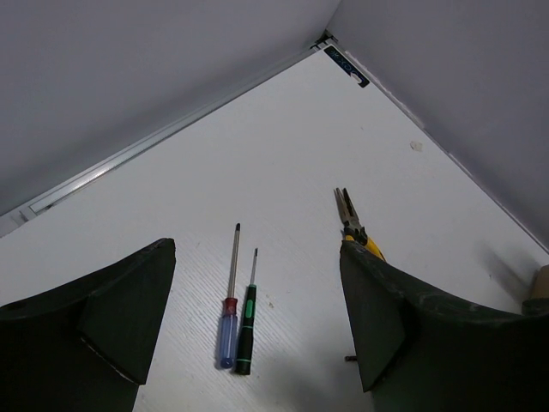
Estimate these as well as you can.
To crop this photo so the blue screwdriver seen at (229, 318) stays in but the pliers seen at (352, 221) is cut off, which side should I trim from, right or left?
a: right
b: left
a
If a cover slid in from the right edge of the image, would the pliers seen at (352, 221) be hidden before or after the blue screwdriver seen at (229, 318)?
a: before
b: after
a
